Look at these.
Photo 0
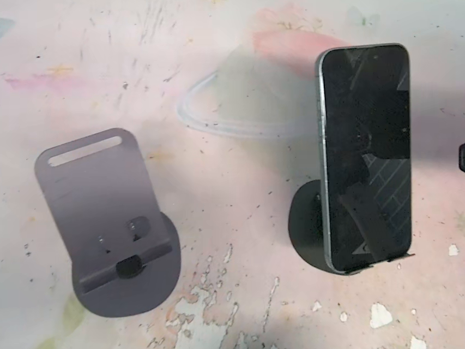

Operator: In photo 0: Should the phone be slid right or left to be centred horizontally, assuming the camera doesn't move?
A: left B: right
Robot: A: left
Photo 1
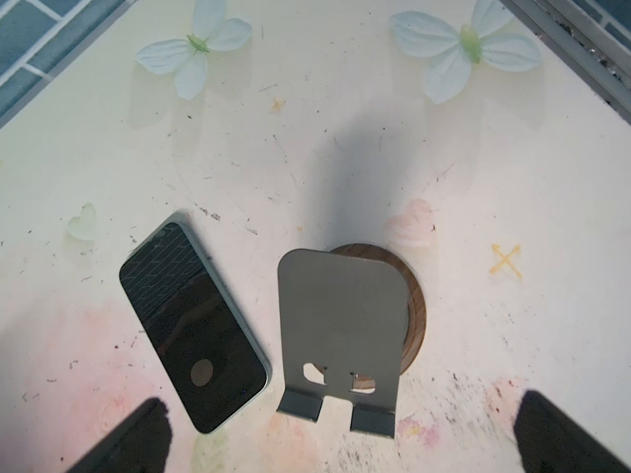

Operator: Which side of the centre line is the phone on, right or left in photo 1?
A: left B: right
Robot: A: left
